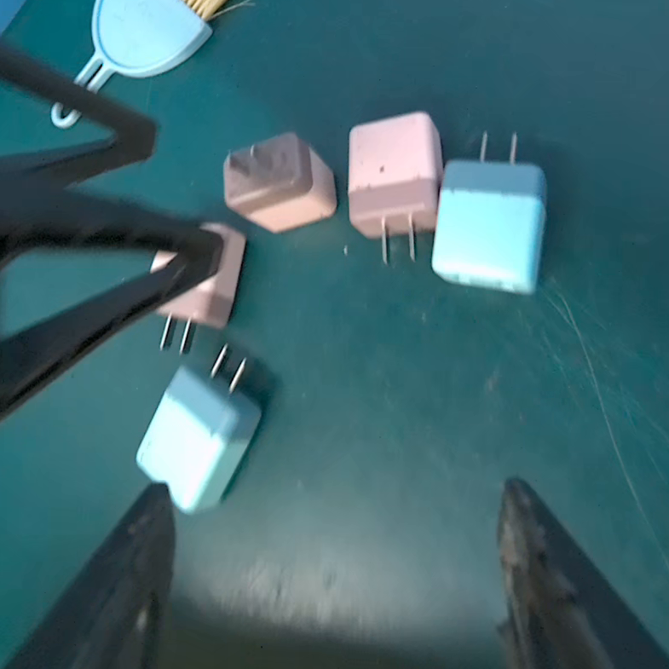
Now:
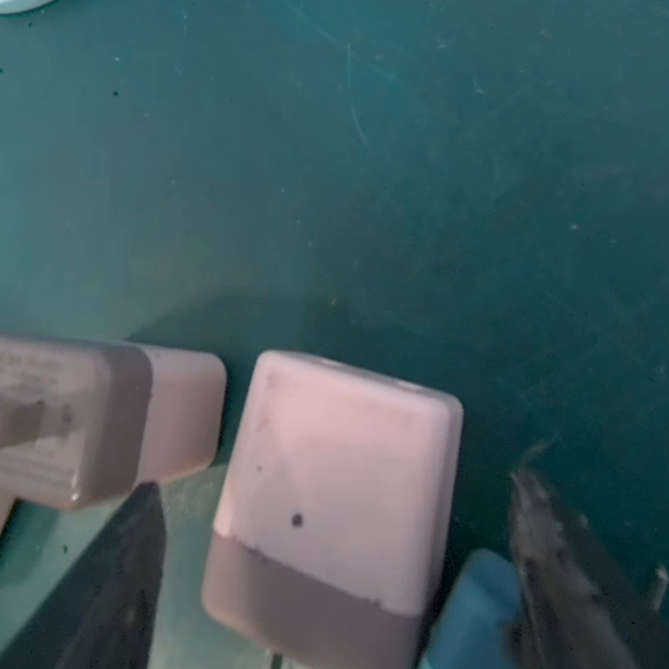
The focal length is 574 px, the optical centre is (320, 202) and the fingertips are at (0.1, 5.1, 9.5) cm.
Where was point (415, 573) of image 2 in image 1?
[431, 164]
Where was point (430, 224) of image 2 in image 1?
[408, 76]
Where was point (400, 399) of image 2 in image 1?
[408, 117]
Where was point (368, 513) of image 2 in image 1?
[408, 153]
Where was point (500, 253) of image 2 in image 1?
[439, 75]
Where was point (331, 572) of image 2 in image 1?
[399, 177]
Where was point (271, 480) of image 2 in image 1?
[367, 162]
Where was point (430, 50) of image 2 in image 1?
[390, 14]
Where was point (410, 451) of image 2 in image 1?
[417, 129]
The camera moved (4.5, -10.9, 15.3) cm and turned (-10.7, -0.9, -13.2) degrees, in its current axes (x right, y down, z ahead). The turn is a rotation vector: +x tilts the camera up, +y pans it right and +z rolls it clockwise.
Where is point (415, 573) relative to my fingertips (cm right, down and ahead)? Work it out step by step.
Same point in image 1: (431, 164)
Lens distortion: small
Without the rotation = (431, 164) rotated by (10.7, 0.9, 13.2) degrees = (462, 83)
Parallax in y = 83 - 573 = -490 px
Pixels from centre = 83 - 202 = -119 px
Depth = (focal length * move down - pixels from centre * move ahead) / parallax = (574 * (-10.9) - (-119) * 15.3) / (-490) = (-6256.6 - (-1820.7)) / (-490) = -4435.9 / (-490) = 9.1 cm
Right of the camera: about 1.5 cm
Down from the camera: about 5.5 cm
From the fingertips = (right, down, depth) - fingertips = (1.5, 5.5, 9.1) - (0.1, 5.1, 9.5) = (1.4, 0.4, -0.4) cm
If I closed now, would that point be between the fingertips? yes
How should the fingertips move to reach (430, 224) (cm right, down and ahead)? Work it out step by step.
Same point in image 1: (408, 76)
Lens distortion: small, but non-square pixels can throw off triangulation
Depth by eye: about 13.4 cm
Right of the camera = (x - centre x) * depth / focal length = (430 - 320) * 13.4 / 574 = 2.6 cm
Down from the camera = (y - centre y) * depth / focal length = (224 - 202) * 13.4 / 574 = 0.5 cm
From the fingertips = (right, down, depth) - fingertips = (2.6, 0.5, 13.4) - (0.1, 5.1, 9.5) = (2.5, -4.6, 3.9) cm
If I closed now, would that point be between the fingertips? no
